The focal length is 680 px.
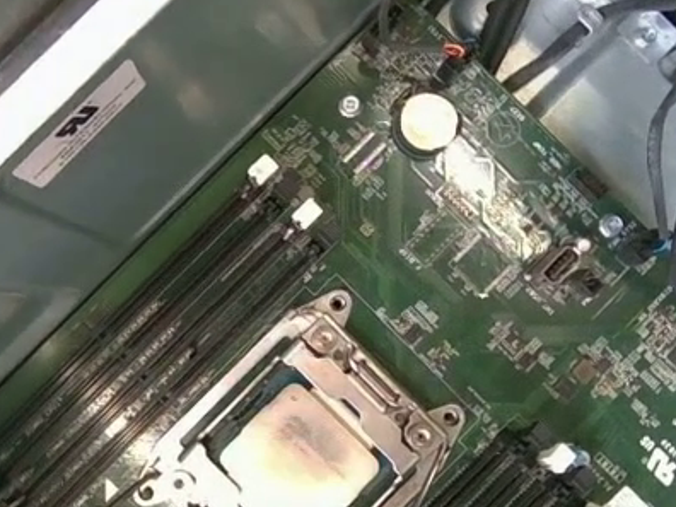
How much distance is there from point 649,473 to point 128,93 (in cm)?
21.7

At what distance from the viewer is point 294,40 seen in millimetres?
201

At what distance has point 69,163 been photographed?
13.4cm

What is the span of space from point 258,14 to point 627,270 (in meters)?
0.16

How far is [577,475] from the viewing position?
0.22 m

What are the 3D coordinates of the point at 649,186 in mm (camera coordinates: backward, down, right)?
(-266, -24, 115)

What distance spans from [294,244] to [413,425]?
0.07 metres

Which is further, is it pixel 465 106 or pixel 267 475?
pixel 465 106

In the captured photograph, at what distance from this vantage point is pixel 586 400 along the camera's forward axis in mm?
245

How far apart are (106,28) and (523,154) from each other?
0.19 m

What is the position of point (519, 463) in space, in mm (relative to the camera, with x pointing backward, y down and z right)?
(-233, 71, 61)

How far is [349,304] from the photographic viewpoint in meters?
0.24

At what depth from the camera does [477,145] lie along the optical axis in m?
0.25

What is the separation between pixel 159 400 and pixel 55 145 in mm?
125

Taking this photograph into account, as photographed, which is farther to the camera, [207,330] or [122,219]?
[207,330]

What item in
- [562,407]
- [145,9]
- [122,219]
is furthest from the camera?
[562,407]

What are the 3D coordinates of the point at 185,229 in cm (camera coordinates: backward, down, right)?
(-23.5, -0.8, -5.4)

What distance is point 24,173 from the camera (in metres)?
0.12

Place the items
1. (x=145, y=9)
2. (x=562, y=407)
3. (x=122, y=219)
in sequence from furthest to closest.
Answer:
(x=562, y=407) → (x=122, y=219) → (x=145, y=9)

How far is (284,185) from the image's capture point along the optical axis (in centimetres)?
22.2

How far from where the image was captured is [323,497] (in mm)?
225

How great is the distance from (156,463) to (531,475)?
0.13 m
